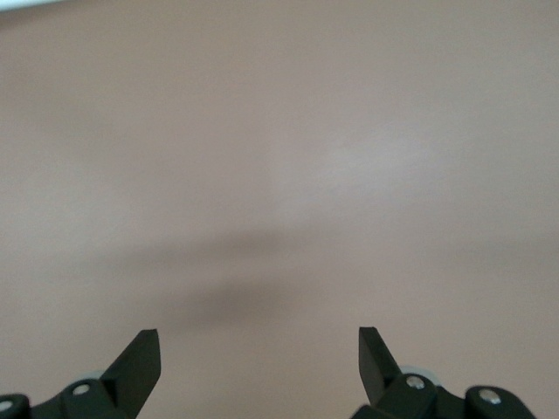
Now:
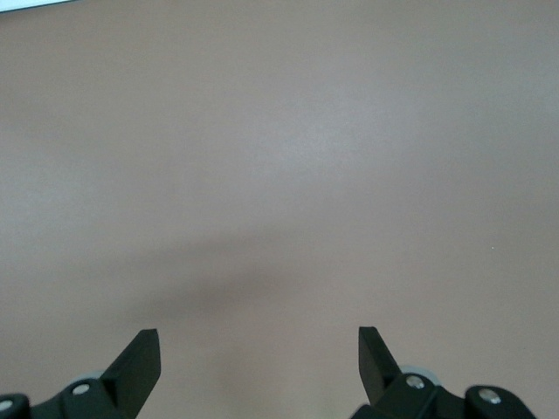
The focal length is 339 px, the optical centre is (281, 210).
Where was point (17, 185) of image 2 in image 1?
[61, 223]
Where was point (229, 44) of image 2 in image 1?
[366, 36]
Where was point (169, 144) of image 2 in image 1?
[270, 175]
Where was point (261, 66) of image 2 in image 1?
[412, 67]
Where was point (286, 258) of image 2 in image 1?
[435, 351]
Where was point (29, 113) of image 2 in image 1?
[84, 127]
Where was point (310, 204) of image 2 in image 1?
[476, 272]
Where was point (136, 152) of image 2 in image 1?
[224, 184]
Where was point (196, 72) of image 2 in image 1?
[317, 74]
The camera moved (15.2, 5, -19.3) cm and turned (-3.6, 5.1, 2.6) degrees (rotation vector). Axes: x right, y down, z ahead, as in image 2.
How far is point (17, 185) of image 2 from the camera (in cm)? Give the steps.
In image 1: (61, 223)
Lens distortion: small
With the camera's turn undone = (61, 223) rotated by (3.6, -5.1, -2.6) degrees = (16, 213)
Disparity in y = 213 - 185 = 28 px
Pixels from centre = 213 - 210 = 3 px
Depth = (focal length * move down - pixels from centre * move ahead) / disparity = (339 * 5 - 3 * (-19.3)) / 28 = (1695 - (-57.9)) / 28 = 1752.9 / 28 = 62.6 cm
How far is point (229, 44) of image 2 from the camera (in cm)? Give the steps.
In image 1: (366, 36)
Lens distortion: small
With the camera's turn undone = (366, 36) rotated by (3.6, -5.1, -2.6) degrees = (328, 8)
Disparity in x = 328 - 229 = 99 px
Pixels from centre = 328 - 281 = 47 px
Depth = (focal length * move right - pixels from centre * move ahead) / disparity = (339 * 15.2 - 47 * (-19.3)) / 99 = (5152.8 - (-907.1)) / 99 = 6059.9 / 99 = 61.2 cm
